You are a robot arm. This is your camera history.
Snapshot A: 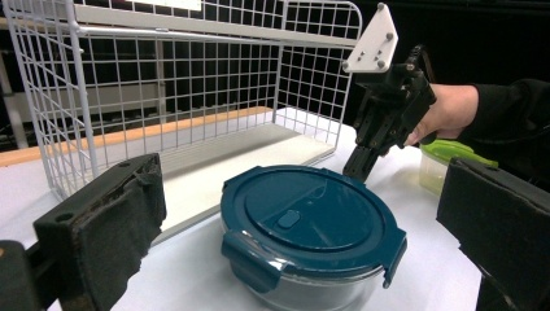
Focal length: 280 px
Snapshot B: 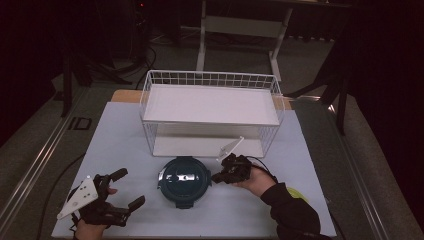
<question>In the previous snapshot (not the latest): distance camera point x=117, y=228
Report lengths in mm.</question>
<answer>65 mm.</answer>
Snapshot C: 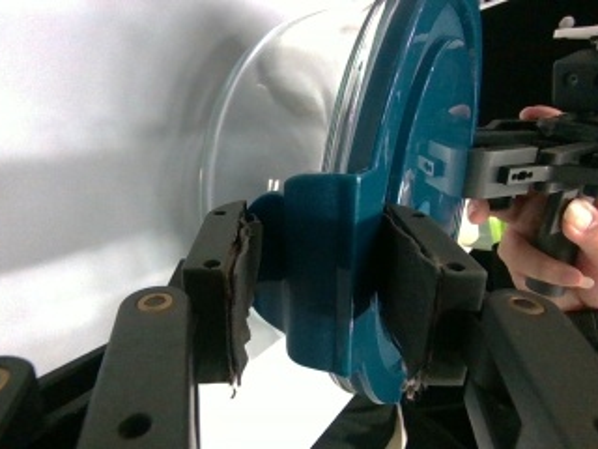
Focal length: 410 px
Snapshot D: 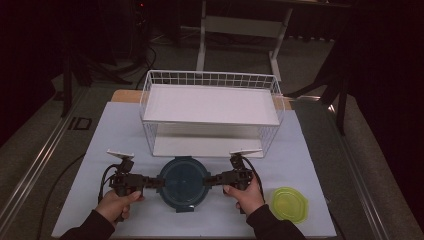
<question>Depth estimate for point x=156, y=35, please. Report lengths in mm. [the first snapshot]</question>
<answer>205 mm.</answer>
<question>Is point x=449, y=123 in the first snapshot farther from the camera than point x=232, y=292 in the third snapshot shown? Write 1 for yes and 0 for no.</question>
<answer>1</answer>
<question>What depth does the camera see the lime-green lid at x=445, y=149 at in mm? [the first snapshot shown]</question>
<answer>442 mm.</answer>
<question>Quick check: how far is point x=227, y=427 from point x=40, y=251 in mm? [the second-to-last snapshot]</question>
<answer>106 mm.</answer>
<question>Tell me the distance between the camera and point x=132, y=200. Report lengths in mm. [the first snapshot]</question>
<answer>71 mm.</answer>
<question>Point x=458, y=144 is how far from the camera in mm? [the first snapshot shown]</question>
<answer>458 mm.</answer>
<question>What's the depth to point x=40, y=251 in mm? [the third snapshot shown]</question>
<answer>113 mm.</answer>
